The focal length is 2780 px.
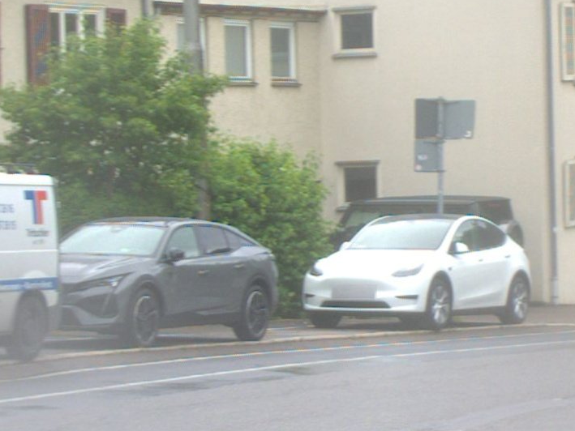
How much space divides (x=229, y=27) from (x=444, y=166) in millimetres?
7191

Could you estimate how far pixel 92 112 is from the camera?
36.5 metres

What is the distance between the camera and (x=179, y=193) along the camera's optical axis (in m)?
39.0

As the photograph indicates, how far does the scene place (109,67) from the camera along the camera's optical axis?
121ft

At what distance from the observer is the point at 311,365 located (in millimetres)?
29942

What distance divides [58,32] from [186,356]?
1418cm

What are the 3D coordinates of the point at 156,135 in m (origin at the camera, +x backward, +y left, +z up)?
(-36.75, 1.72, 1.05)

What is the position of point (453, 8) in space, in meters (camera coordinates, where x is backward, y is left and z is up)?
(-51.19, -3.05, 3.77)

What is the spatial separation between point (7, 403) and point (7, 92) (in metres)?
20.4

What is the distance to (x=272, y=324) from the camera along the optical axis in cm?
3387

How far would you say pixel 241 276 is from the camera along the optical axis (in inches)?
1297

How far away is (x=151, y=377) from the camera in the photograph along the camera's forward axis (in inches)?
1074

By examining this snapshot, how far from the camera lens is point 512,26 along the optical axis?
5062cm

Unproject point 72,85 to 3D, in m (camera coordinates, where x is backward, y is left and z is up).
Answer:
(-37.26, 2.88, 1.74)

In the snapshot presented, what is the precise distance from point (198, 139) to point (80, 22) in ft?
23.3

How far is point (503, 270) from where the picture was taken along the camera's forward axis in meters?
39.8
